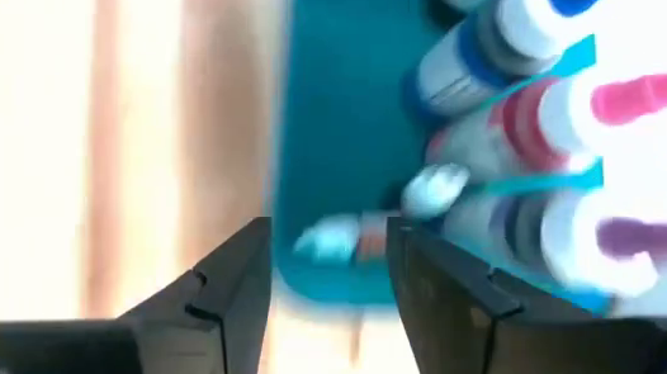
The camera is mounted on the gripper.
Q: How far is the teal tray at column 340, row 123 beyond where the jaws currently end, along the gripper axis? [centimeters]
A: around 10.5 centimeters
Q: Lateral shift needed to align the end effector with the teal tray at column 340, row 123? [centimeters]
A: right 1.2 centimeters
